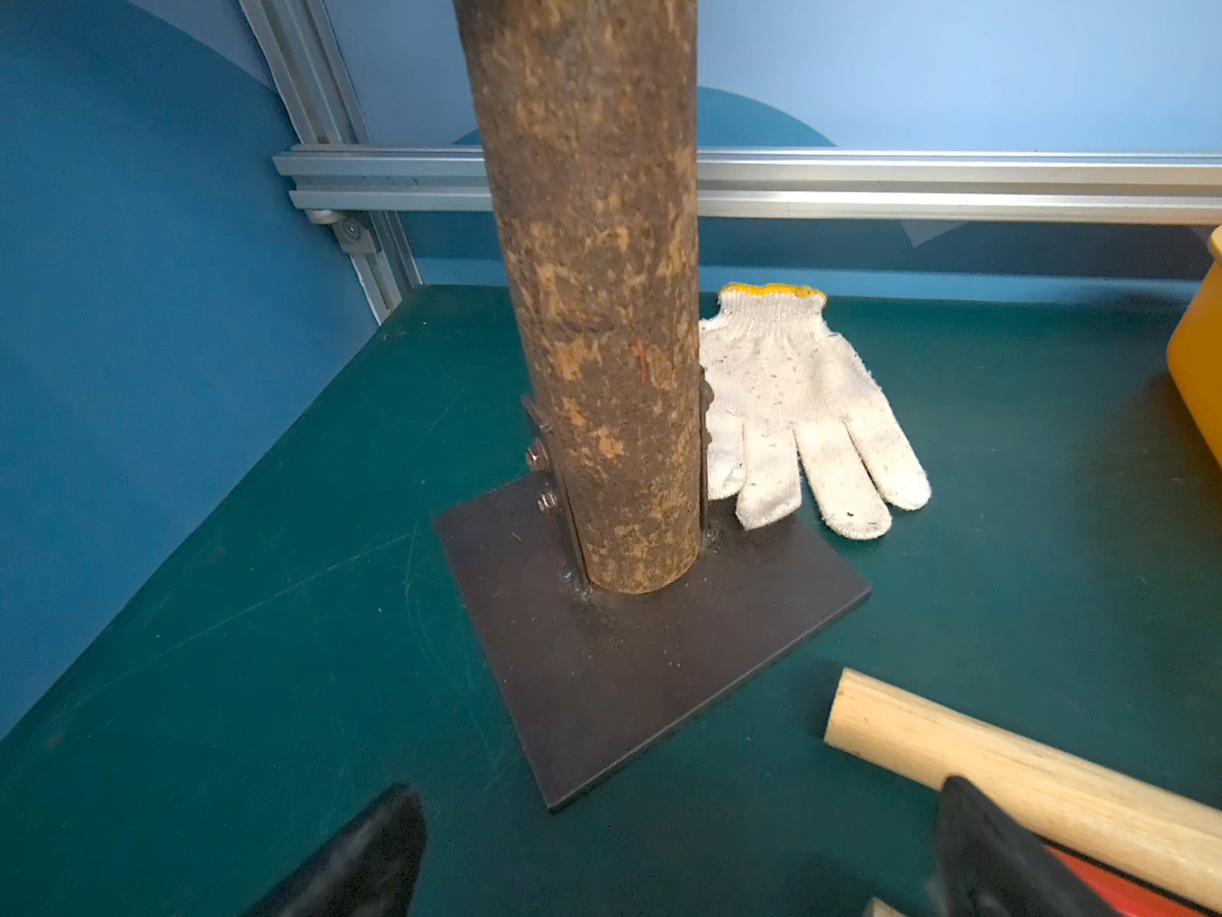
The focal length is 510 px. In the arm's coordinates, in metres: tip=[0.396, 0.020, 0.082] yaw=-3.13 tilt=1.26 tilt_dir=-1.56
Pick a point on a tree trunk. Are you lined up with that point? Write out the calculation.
Tree trunk: at (586, 318)
Spot straight below the gripper: (678, 880)
Error right in the picture ≈ -0.021 m
Error up in the picture ≈ 0.085 m
Picture right, in the arm's axes = (cos(yaw), sin(yaw)) = (cos(-3.13), sin(-3.13)) = (-1.000, -0.012)
Picture up, in the arm's axes = (-sin(yaw), cos(yaw)) = (0.012, -1.000)
Move = error right × picture right + error up × picture up = -0.021 × (-1.000, -0.012) + 0.085 × (0.012, -1.000) = (0.022, -0.085) m
Goal = tip + move = (0.396, 0.020) + (0.022, -0.085) = (0.418, -0.065) m
Distance to move = √(0.022² + (-0.085)²) = 0.088 m
Lined up (within 0.02 m)? 0.088 ≥ 0.02, so no
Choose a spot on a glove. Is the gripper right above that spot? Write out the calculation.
Glove: at (795, 413)
Spot straight below the gripper: (678, 880)
Error right in the picture ≈ 0.064 m
Error up in the picture ≈ 0.192 m
Picture right, in the arm's axes = (cos(yaw), sin(yaw)) = (cos(-3.13), sin(-3.13)) = (-1.000, -0.012)
Picture up, in the arm's axes = (-sin(yaw), cos(yaw)) = (0.012, -1.000)
Move = error right × picture right + error up × picture up = 0.064 × (-1.000, -0.012) + 0.192 × (0.012, -1.000) = (-0.062, -0.193) m
Goal = tip + move = (0.396, 0.020) + (-0.062, -0.193) = (0.334, -0.173) m
Distance to move = √((-0.062)² + (-0.193)²) = 0.203 m
Lined up (within 0.02 m)? 0.203 ≥ 0.02, so no
